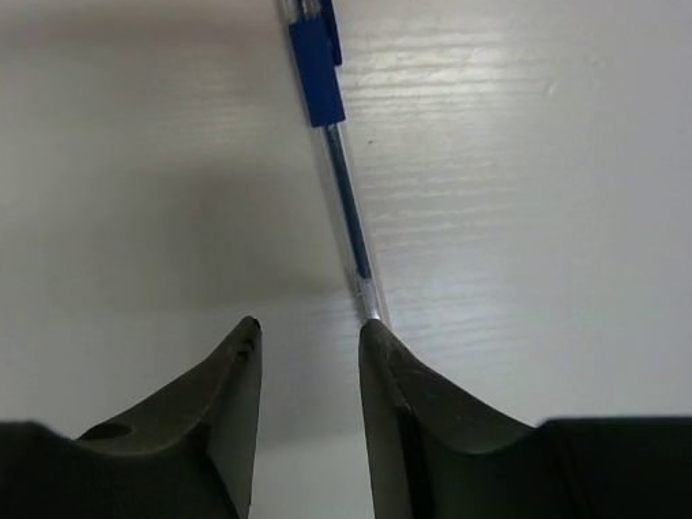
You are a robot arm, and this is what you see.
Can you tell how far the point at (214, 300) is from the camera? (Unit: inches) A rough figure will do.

7 in

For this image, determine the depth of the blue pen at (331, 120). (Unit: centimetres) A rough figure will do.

16 cm

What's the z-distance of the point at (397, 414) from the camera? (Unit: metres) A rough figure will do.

0.08 m

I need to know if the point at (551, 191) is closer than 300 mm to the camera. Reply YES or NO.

YES

